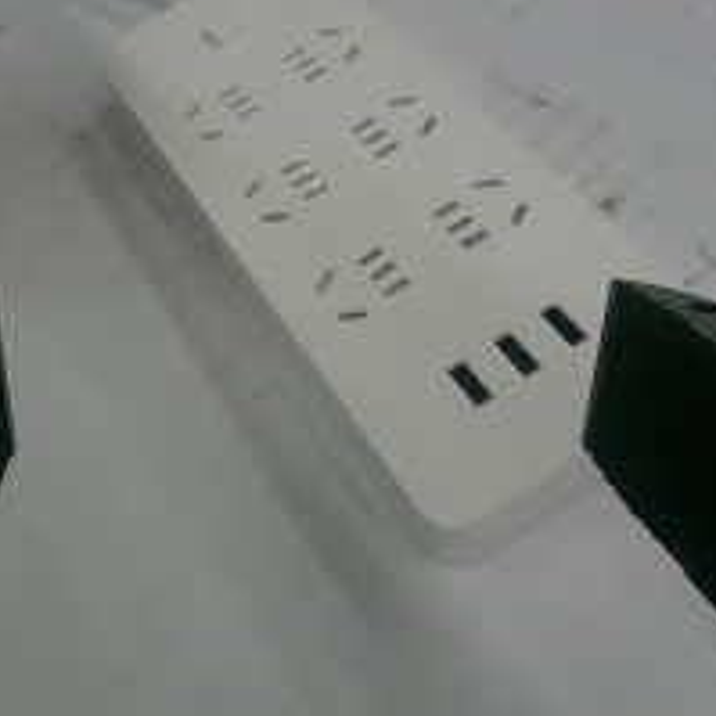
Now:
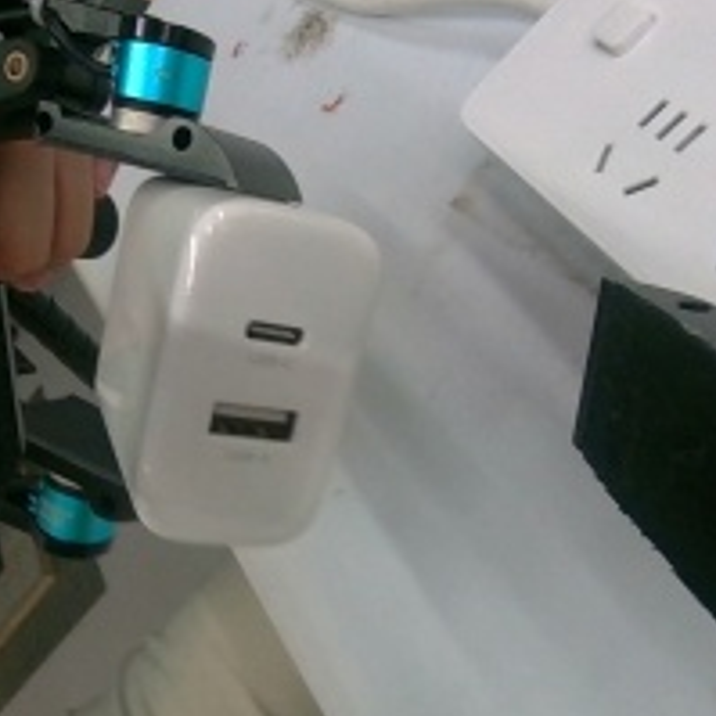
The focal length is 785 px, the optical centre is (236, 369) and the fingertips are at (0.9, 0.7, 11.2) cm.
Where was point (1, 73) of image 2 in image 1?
out of view
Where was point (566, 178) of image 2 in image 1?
[164, 119]
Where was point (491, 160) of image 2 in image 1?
[114, 108]
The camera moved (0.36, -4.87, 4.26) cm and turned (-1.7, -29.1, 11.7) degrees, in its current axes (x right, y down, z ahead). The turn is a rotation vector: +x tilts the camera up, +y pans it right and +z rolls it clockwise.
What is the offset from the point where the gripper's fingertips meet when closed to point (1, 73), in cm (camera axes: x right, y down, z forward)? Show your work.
In image 1: out of view, so can't triangulate
Depth by eye ≈ 13.4 cm
Right of the camera = (x − centre x) × depth / focal length = (1 − 236) × 13.4 / 785 = -4.0 cm
Down from the camera = (y − centre y) × depth / focal length = (73 − 369) × 13.4 / 785 = -5.1 cm
From the fingertips = (right, down, depth) − fingertips = (-4.0, -5.1, 13.4) − (0.9, 0.7, 11.2) = (-4.9, -5.8, 2.2) cm
Would closing now pinch that exact spot? no
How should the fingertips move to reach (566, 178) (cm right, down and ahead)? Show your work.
In image 1: (164, 119)
Lens distortion: small
With the camera's turn undone = (164, 119) rotated by (1.7, 29.1, -11.7) degrees = (522, 52)
Shift in y = 52 − 178 = -126 px
Pixels from centre = 52 − 369 = -317 px
Depth = (focal length × move down − pixels from centre × move ahead) / shift = (785 × (-4.87) − (-317) × 4.26) / (-126) = (-3822.95 − (-1350.42)) / (-126) = -2472.53 / (-126) = 19.6 cm
Right of the camera = (x − centre x) × depth / focal length = (566 − 236) × 19.6 / 785 = 8.2 cm
Down from the camera = (y − centre y) × depth / focal length = (178 − 369) × 19.6 / 785 = -4.8 cm
From the fingertips = (right, down, depth) − fingertips = (8.2, -4.8, 19.6) − (0.9, 0.7, 11.2) = (7.3, -5.5, 8.4) cm
Would closing now pinch that exact spot? no
